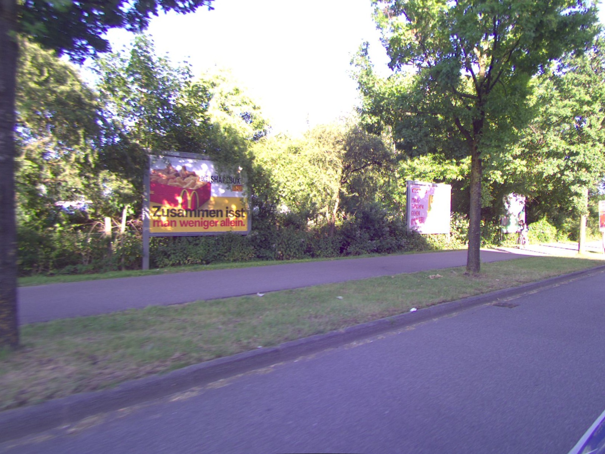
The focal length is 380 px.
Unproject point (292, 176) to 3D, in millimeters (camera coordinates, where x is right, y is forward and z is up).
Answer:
(-389, 14539, 1885)

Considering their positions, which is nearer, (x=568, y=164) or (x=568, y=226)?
(x=568, y=164)

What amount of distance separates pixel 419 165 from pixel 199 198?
1478 cm

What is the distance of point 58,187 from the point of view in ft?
38.9

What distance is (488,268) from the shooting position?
1111 centimetres

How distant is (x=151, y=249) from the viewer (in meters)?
13.3

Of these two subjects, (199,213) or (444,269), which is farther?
(199,213)

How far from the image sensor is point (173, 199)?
43.5ft

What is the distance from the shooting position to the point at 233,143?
13887mm

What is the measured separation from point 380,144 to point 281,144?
4.03 m

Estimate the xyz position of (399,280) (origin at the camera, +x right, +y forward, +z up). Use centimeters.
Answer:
(232, 889, -124)

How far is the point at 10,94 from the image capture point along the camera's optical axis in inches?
154

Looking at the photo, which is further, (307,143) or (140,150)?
(307,143)

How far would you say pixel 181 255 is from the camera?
13.1 m

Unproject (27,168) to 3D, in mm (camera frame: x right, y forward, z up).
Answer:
(-7682, 10922, 1583)

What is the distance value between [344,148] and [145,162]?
24.0 feet

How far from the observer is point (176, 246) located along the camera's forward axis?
1318 centimetres

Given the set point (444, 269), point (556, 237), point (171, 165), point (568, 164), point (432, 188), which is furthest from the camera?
point (556, 237)

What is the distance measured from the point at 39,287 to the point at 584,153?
17.6m

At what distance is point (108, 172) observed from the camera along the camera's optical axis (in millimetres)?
11221

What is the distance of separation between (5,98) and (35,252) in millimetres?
9534

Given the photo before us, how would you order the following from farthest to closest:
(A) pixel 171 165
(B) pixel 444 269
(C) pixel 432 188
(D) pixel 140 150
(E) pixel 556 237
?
(E) pixel 556 237, (C) pixel 432 188, (A) pixel 171 165, (D) pixel 140 150, (B) pixel 444 269

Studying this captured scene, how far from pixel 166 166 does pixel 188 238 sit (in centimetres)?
253
